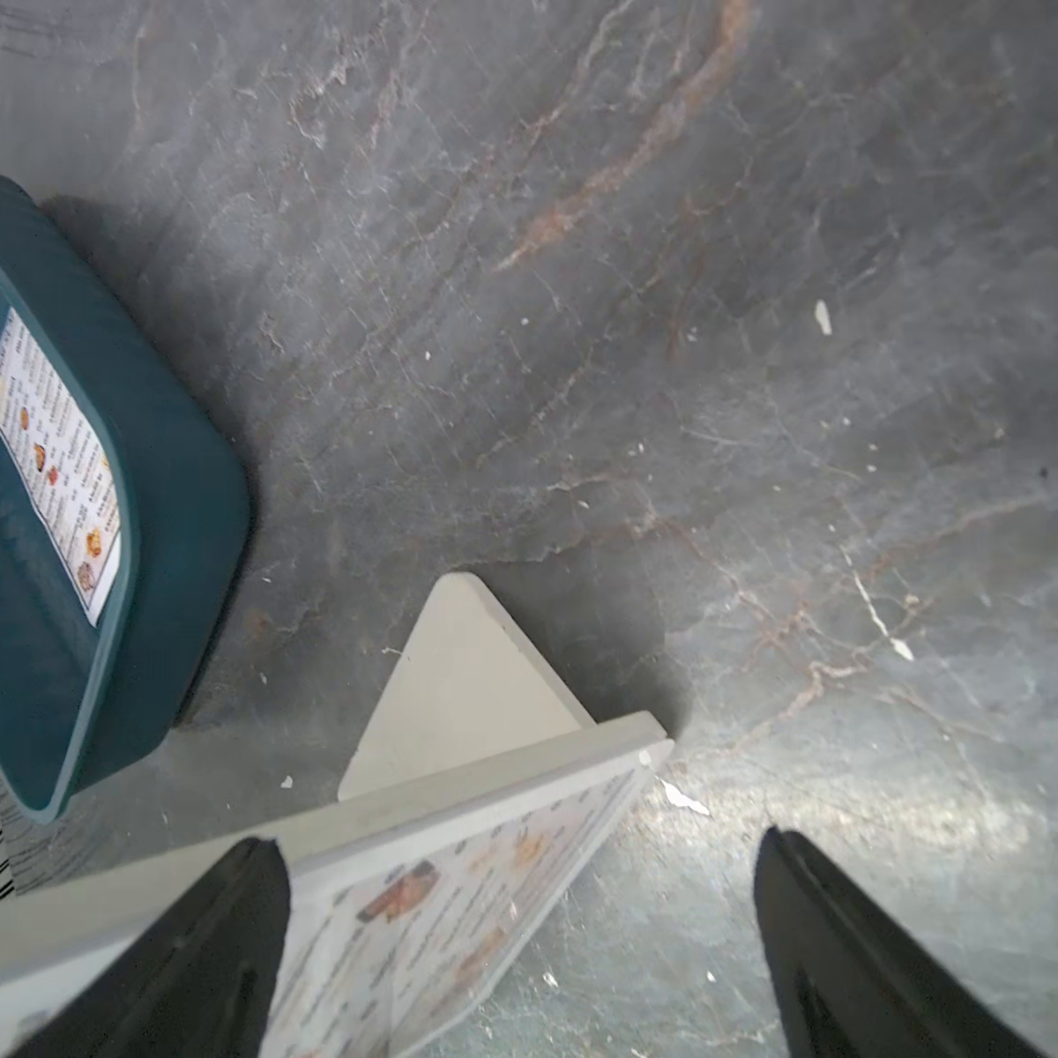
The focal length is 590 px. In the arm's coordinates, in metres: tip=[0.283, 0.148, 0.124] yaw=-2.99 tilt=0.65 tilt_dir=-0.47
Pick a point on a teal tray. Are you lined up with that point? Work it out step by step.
Teal tray: at (106, 685)
Spot straight below the gripper: (712, 659)
Error right in the picture ≈ -0.254 m
Error up in the picture ≈ -0.037 m
Picture right, in the arm's axes = (cos(yaw), sin(yaw)) = (cos(-2.99), sin(-2.99)) = (-0.989, -0.151)
Picture up, in the arm's axes = (-sin(yaw), cos(yaw)) = (0.151, -0.989)
Move = error right * picture right + error up * picture up = -0.254 * (-0.989, -0.151) + (-0.037) * (0.151, -0.989) = (0.246, 0.075) m
Target = tip + move = (0.283, 0.148) + (0.246, 0.075) = (0.529, 0.223) m
Distance to move = sqrt(0.246^2 + 0.075^2) = 0.257 m
Lined up (within 0.02 m)? 0.257 >= 0.02, so no
